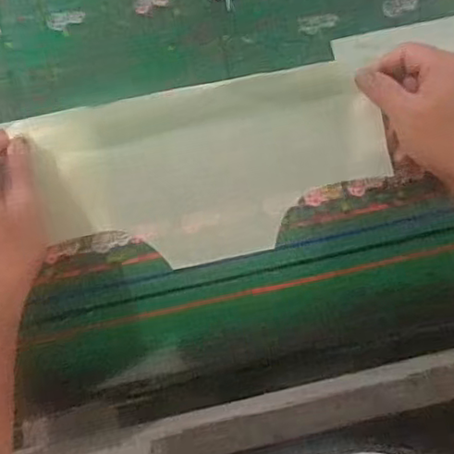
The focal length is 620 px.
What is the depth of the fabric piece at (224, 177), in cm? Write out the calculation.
Endpoints: (42, 203), (382, 135)
Physical span ≈ 29.5 cm
Span in pixels = √((382 − 42)² + (203 − 135)²) = 347 px
Distance from the camera = focal length × physical span / span in pixels = 620 × 29.5 / 347 = 52.7 cm
